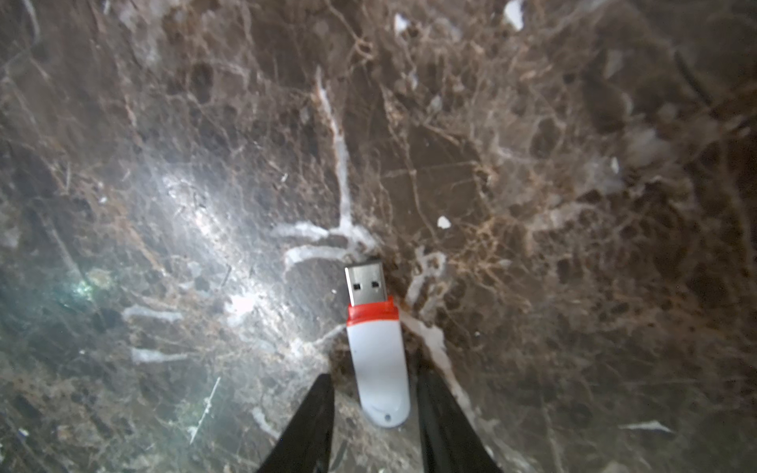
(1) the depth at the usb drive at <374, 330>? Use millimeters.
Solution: approx. 86 mm
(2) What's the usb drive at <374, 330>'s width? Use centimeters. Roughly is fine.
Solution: approx. 2 cm
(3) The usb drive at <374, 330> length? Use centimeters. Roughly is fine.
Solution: approx. 6 cm
